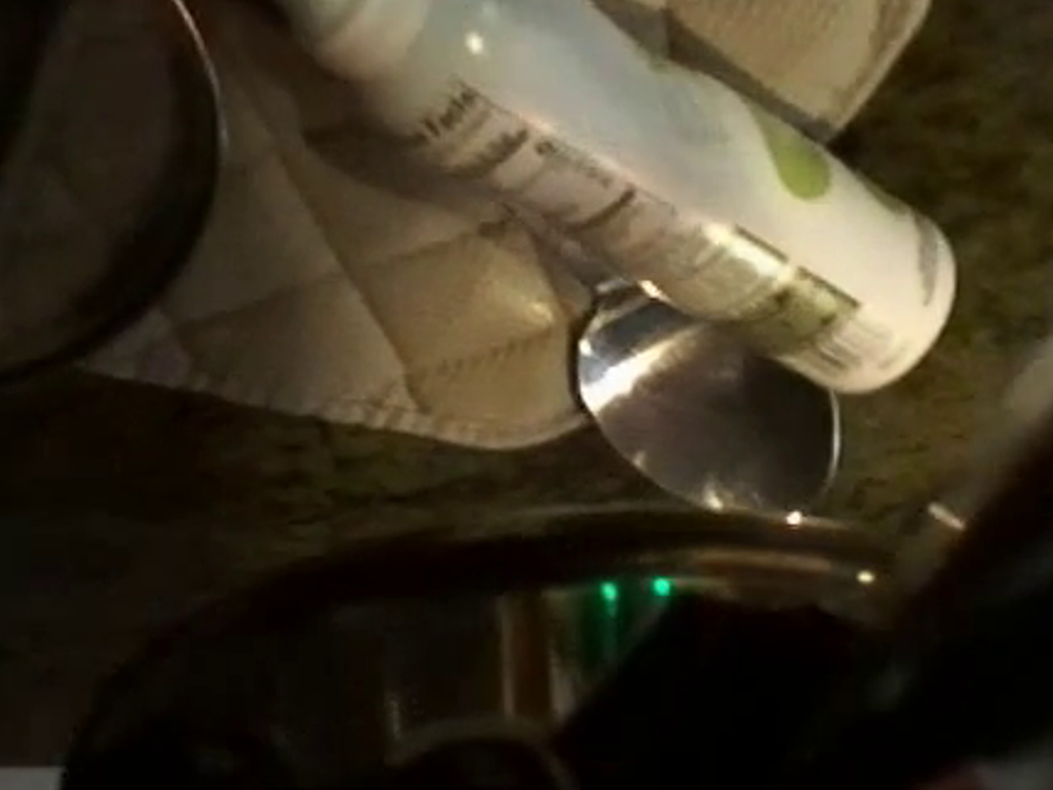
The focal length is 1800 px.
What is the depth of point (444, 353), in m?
0.506
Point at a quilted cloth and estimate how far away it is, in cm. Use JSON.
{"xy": [367, 303], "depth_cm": 48.6}
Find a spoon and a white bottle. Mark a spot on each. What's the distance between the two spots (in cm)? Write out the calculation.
Spoon: at (717, 419), depth ≈ 53.6 cm
White bottle: at (520, 94), depth ≈ 39.5 cm
Difference across the image ≈ 9.4 cm
Depth difference = 53.6 - 39.5 = 14.1 cm
Distance = √(difference across the image² + depth difference²) = √(9.4² + 14.1²) = 16.9 cm
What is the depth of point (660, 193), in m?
0.433
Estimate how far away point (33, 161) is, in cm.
43.7
